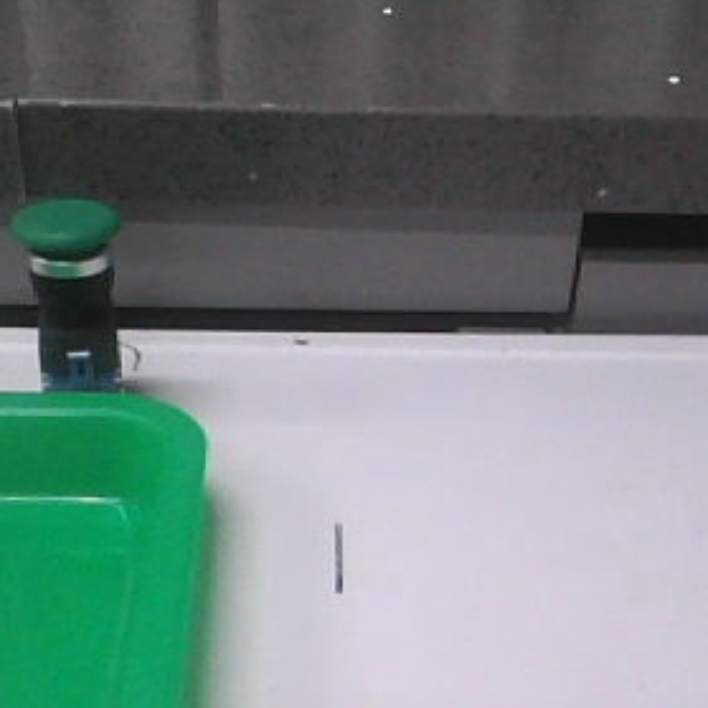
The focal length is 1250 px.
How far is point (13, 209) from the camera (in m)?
0.50
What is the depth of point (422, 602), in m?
0.38
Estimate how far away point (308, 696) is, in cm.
34.6
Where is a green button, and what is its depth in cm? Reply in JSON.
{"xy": [54, 227], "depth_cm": 43.2}
